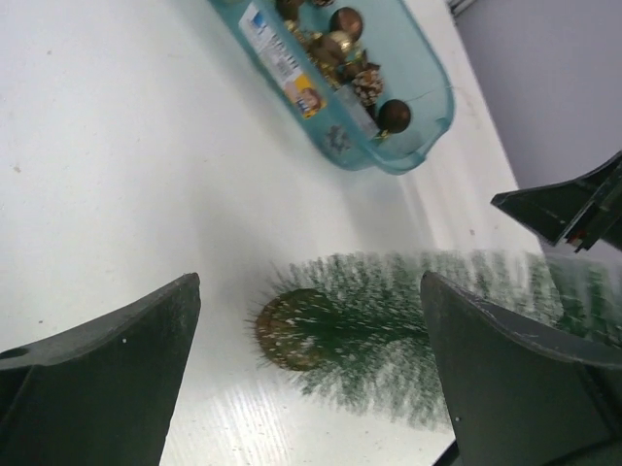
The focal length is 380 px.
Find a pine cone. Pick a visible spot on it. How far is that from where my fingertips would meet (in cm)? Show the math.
Where the fingertips would meet: at (310, 276), depth ≈ 14.9 cm
Pine cone: at (367, 84), depth ≈ 50.7 cm
Forward = object depth - fingertip depth = 50.7 - 14.9 = 35.8 cm
Right of the fingertips ≈ 7.2 cm
Down from the fingertips ≈ -21.3 cm
Distance = √(forward² + right² + down²) = √(35.8² + 7.2² + (-21.3)²) = 42.3 cm
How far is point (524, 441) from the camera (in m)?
0.078
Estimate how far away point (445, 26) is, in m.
0.783
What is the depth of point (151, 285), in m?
0.311
